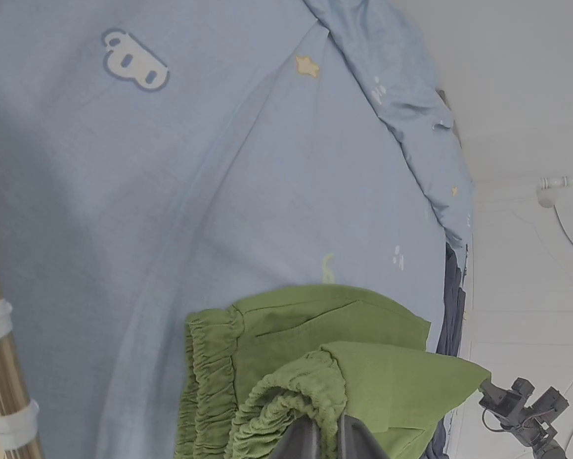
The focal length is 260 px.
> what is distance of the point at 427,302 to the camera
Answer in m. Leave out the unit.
0.487
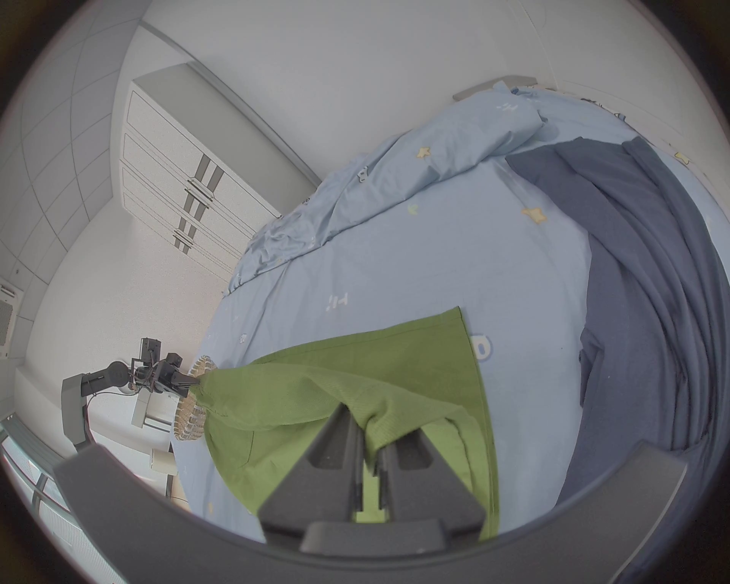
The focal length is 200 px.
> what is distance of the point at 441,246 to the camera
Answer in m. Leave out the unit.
0.269
